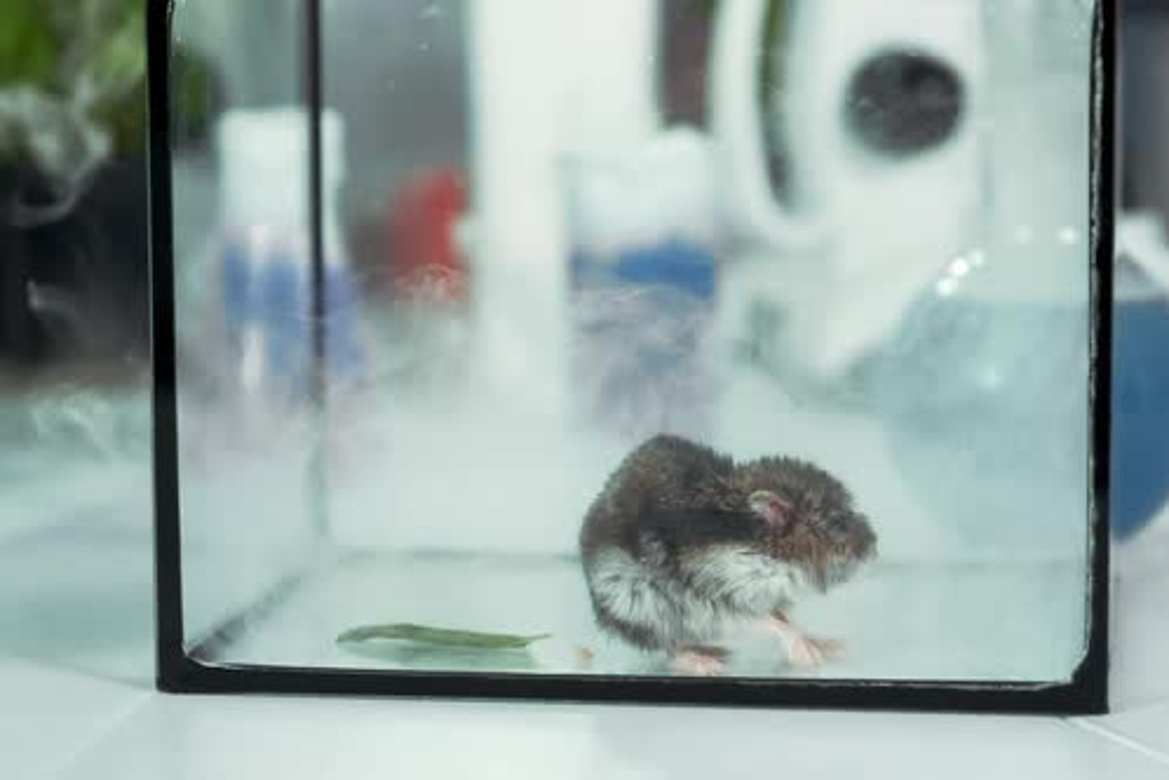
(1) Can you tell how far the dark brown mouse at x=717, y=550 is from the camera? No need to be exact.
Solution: The camera is 61cm from the dark brown mouse at x=717, y=550.
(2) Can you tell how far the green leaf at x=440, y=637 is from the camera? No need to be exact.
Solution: The camera is 63cm from the green leaf at x=440, y=637.
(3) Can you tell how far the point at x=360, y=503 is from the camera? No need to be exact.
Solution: The camera is 65cm from the point at x=360, y=503.
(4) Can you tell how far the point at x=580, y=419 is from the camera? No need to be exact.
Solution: The camera is 64cm from the point at x=580, y=419.
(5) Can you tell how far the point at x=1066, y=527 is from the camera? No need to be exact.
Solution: The camera is 62cm from the point at x=1066, y=527.
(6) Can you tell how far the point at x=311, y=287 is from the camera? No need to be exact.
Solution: The camera is 71cm from the point at x=311, y=287.
